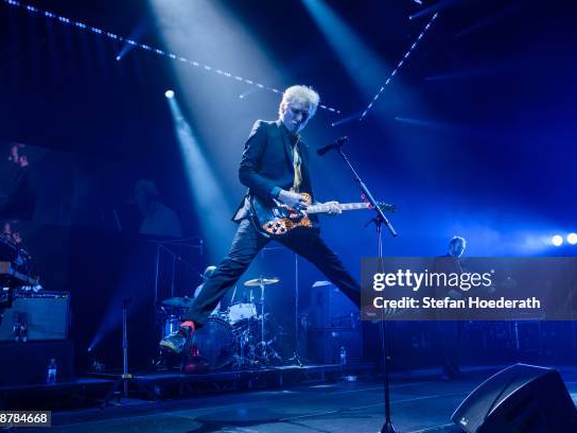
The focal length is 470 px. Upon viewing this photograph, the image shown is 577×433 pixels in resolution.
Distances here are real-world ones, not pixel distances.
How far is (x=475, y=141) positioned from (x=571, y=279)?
3885mm

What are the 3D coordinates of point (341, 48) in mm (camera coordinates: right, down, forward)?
(905, -2891, 8141)

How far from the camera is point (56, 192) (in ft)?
26.2

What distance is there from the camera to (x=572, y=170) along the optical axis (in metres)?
11.0

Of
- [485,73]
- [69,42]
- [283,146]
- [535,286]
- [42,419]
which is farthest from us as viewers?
[535,286]

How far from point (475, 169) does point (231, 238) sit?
608 cm

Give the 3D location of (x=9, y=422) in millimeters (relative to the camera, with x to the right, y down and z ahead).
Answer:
(-2404, 1776, 4158)

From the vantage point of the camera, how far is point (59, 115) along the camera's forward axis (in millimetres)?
8081

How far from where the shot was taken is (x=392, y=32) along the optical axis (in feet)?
25.9

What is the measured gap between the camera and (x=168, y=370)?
7.13 m

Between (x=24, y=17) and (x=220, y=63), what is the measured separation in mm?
2898

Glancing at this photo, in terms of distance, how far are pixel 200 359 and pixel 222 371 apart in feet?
1.60

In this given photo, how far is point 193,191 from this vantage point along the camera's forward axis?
31.7 feet

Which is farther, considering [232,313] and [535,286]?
[535,286]

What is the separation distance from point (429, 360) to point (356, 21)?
6.99 m

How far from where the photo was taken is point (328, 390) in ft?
20.5

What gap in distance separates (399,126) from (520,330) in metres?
5.52

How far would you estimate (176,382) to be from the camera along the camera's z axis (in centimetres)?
614

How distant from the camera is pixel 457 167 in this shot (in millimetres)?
11307

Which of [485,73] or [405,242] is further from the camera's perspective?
[405,242]

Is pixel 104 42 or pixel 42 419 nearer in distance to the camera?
pixel 42 419

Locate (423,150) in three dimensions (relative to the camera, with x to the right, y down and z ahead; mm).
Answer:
(3174, -1554, 11045)

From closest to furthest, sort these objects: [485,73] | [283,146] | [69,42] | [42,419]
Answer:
1. [283,146]
2. [42,419]
3. [69,42]
4. [485,73]
